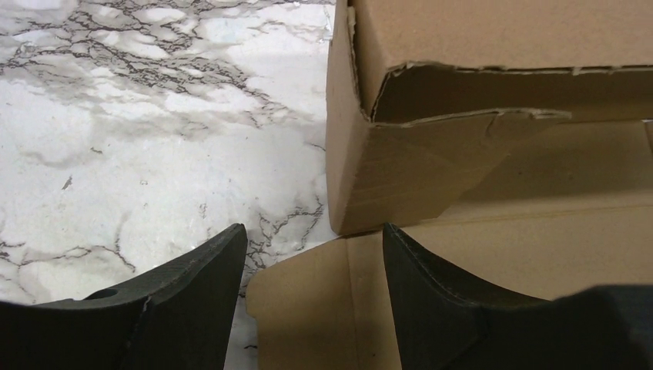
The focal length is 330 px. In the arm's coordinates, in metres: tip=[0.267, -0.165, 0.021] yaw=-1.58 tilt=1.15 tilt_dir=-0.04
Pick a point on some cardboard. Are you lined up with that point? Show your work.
Cardboard: at (450, 86)
Spot straight below the gripper: (312, 234)
Error right in the picture ≈ 0.026 m
Error up in the picture ≈ 0.020 m
Picture right, in the arm's axes = (cos(yaw), sin(yaw)) = (cos(-1.58), sin(-1.58)) = (-0.009, -1.000)
Picture up, in the arm's axes = (-sin(yaw), cos(yaw)) = (1.000, -0.009)
Move = error right × picture right + error up × picture up = 0.026 × (-0.009, -1.000) + 0.020 × (1.000, -0.009) = (0.020, -0.026) m
Goal = tip + move = (0.267, -0.165) + (0.020, -0.026) = (0.287, -0.191) m
Length of the move = √(0.020² + (-0.026)²) = 0.033 m
Lined up (within 0.02 m)? 0.033 ≥ 0.02, so no
